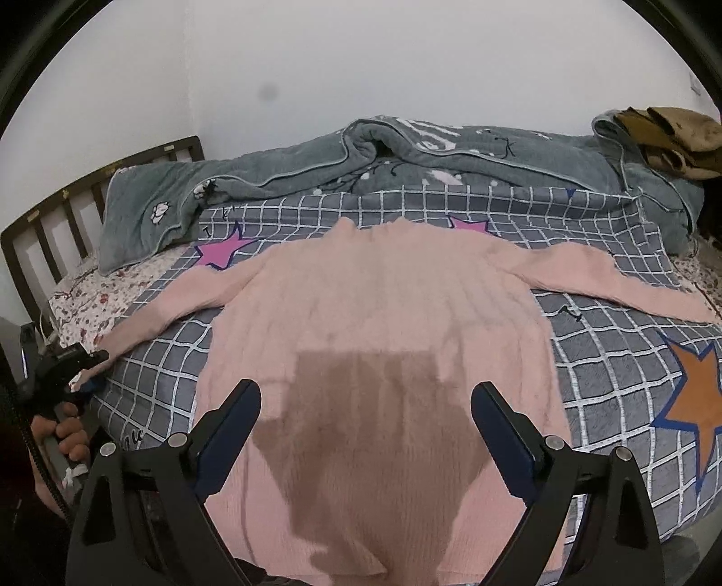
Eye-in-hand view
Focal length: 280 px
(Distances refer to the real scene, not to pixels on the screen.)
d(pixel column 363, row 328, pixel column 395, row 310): 4.1 cm
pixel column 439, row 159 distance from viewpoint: 50.6 cm
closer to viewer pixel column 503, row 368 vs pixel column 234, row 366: Pixel column 503, row 368
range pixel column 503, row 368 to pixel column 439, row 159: 47.4 cm
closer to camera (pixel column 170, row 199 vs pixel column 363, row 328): Pixel column 363, row 328
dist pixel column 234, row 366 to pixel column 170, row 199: 68.8 cm
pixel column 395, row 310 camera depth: 27.2 cm
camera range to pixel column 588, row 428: 14.6 cm
